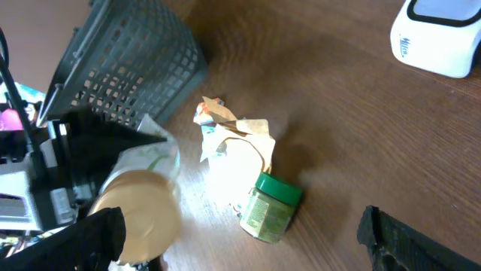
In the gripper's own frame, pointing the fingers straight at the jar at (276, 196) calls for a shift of 5.0 cm right and 14.1 cm down.
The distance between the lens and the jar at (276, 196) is 32.9 cm.
